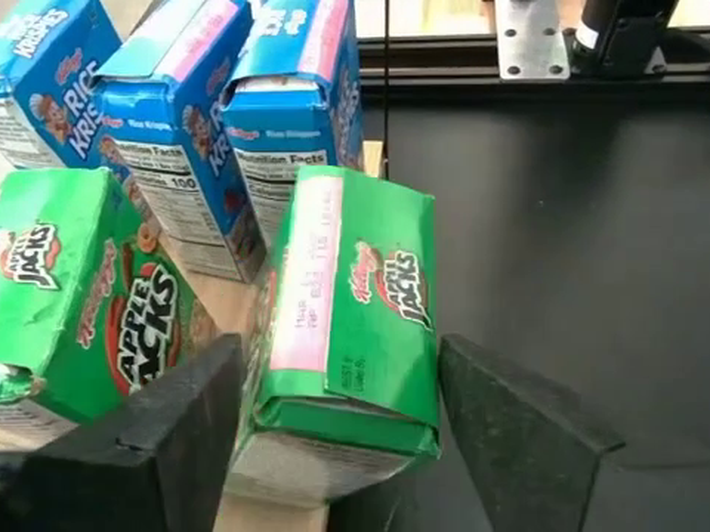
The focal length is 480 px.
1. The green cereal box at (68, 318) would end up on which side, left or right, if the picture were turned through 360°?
left
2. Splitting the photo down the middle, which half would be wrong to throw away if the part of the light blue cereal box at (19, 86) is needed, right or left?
left
